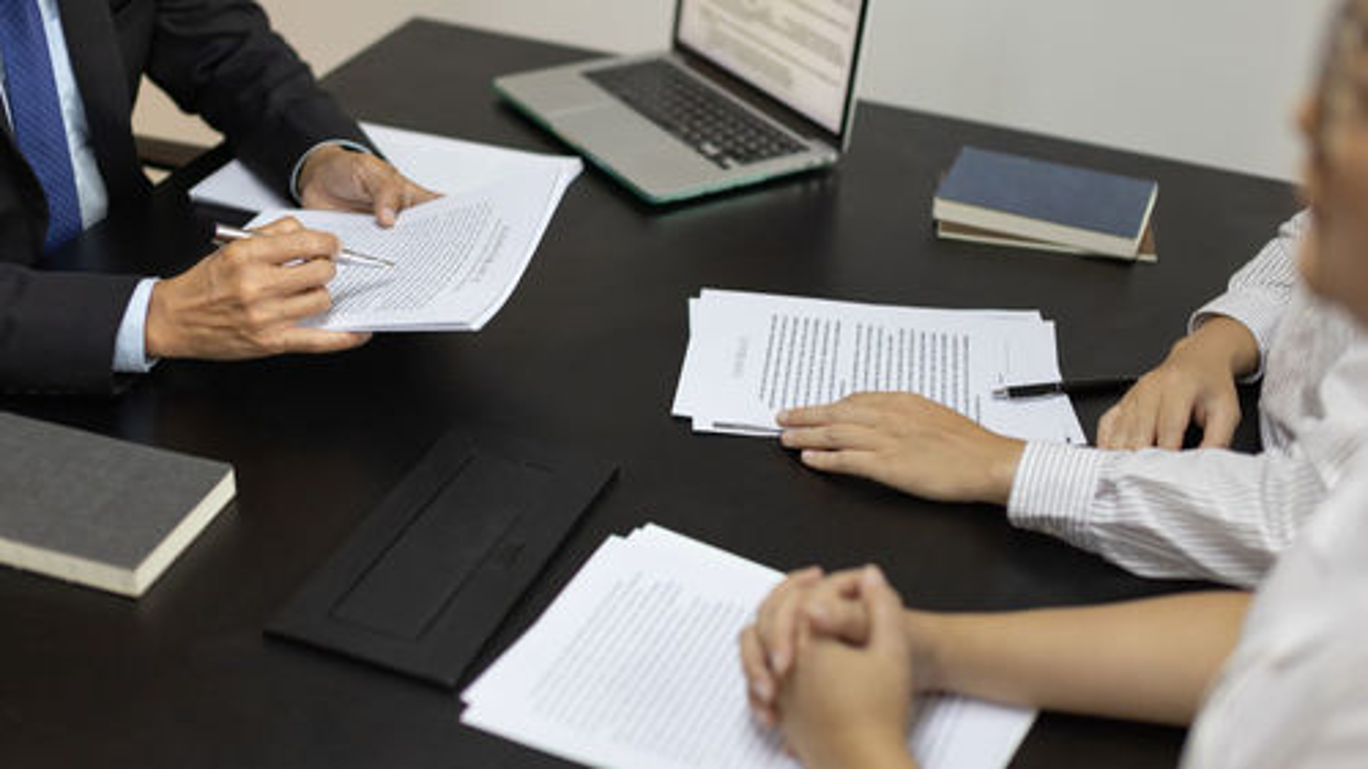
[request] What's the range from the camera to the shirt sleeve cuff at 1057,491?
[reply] 155 cm
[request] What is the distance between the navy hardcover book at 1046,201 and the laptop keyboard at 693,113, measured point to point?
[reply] 36 cm
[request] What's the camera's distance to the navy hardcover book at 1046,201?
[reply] 196 cm
